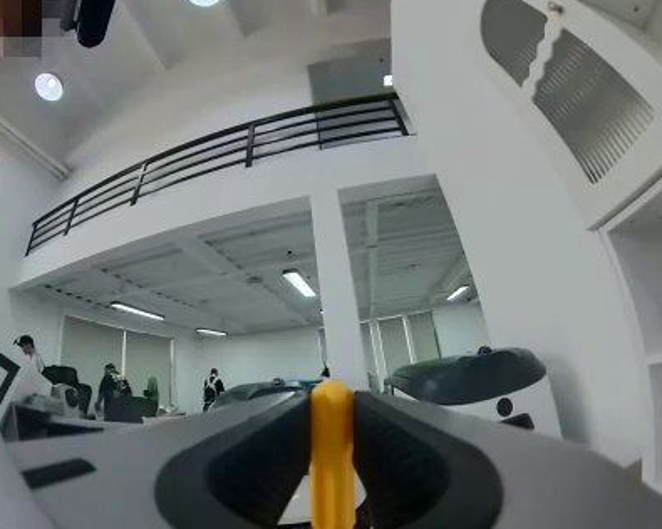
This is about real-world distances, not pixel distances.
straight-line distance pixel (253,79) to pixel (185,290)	3.43 m
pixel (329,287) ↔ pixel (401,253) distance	2.31 m
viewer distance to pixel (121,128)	3.16 m
